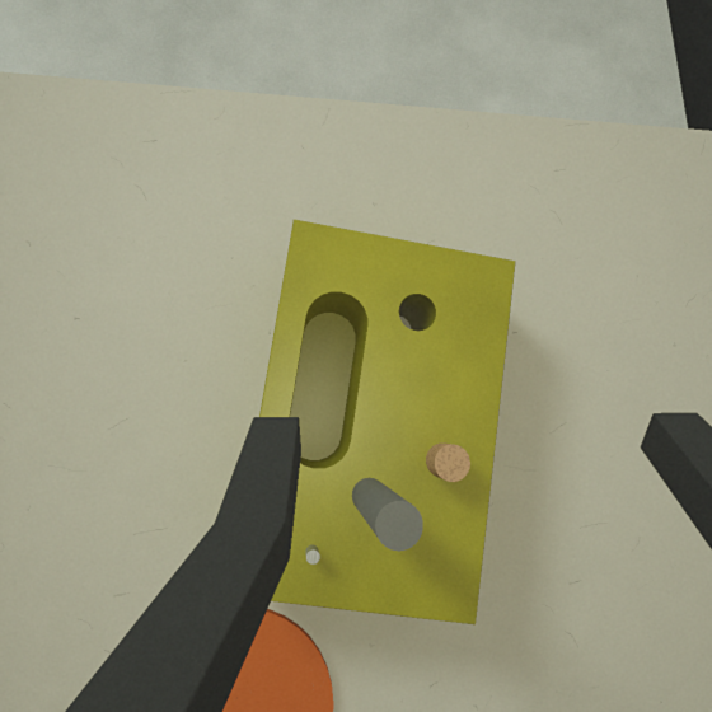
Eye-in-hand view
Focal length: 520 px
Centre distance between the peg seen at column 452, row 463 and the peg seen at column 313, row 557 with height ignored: 0.062 metres
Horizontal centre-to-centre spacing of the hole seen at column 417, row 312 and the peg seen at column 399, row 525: 0.077 metres
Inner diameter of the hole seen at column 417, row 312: 0.016 metres
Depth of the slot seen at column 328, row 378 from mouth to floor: 0.043 metres
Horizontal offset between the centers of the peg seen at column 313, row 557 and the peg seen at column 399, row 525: 0.030 metres
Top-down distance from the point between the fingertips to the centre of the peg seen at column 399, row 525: 0.028 metres
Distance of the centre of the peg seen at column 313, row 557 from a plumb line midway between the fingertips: 0.055 metres
